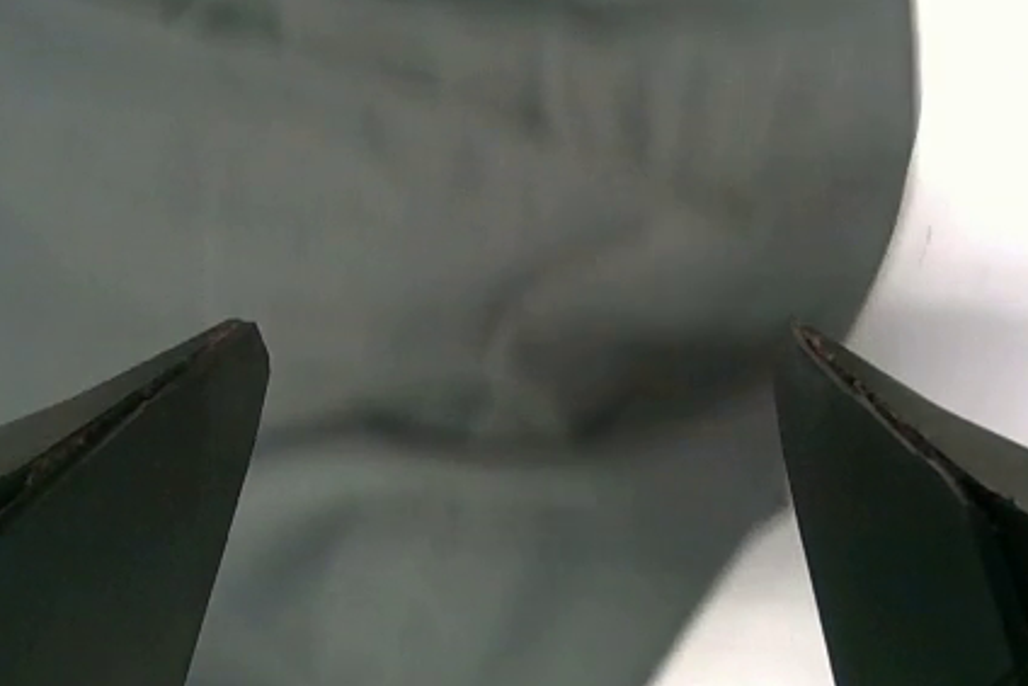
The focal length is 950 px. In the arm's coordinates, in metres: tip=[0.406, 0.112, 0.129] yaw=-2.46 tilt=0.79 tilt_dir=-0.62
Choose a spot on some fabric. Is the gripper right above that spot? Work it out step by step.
Fabric: at (464, 18)
Where the gripper would land: (641, 247)
Error right in the image ≈ -0.050 m
Error up in the image ≈ 0.062 m
Image right, in the arm's axes = (cos(yaw), sin(yaw)) = (cos(-2.46), sin(-2.46)) = (-0.777, -0.630)
Image up, in the arm's axes = (-sin(yaw), cos(yaw)) = (0.630, -0.777)
Move = error right * image right + error up * image up = -0.050 * (-0.777, -0.630) + 0.062 * (0.630, -0.777) = (0.078, -0.017) m
Target = tip + move = (0.406, 0.112) + (0.078, -0.017) = (0.484, 0.095) m
Length of the move = sqrt(0.078^2 + (-0.017)^2) = 0.080 m
Lined up (within 0.02 m)? 0.080 >= 0.02, so no
